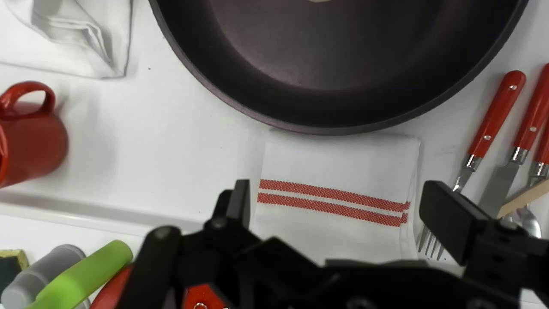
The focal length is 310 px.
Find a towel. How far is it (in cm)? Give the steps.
Position in the image: (334, 165)
Opposite edges: (257, 194), (413, 201)
Span in the image = √((413 - 257)² + (201 - 194)²) = 156 px
Actual span ≈ 14.8 cm
Distance from the camera = focal length × actual span / span in the image = 310 × 14.8 / 156 = 29.4 cm
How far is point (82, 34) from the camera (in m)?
0.29
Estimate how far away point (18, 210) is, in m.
0.32
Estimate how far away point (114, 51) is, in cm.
31.2
